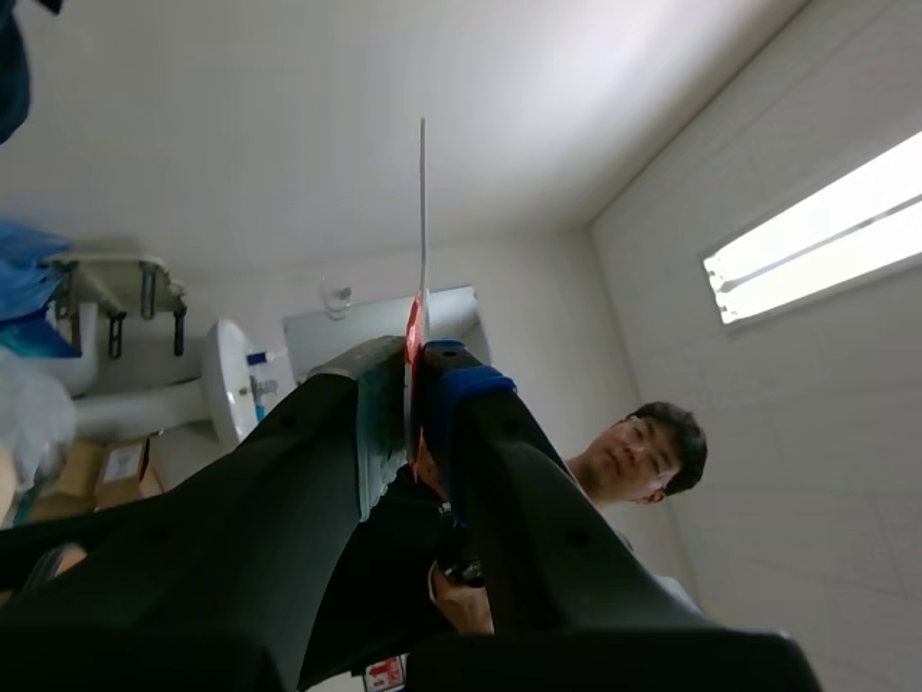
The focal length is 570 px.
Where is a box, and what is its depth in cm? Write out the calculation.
Location: (65, 496)
Edges: (56, 478), (94, 504)
Apparent span = sqrt((94 - 56)^2 + (504 - 478)^2) = 46 px
Real span: about 15.3 cm
Depth = focal length * real span / apparent span = 570 * 15.3 / 46 = 189.6 cm
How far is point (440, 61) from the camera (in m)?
1.377
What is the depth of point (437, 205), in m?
2.186
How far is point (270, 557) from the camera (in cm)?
6.7
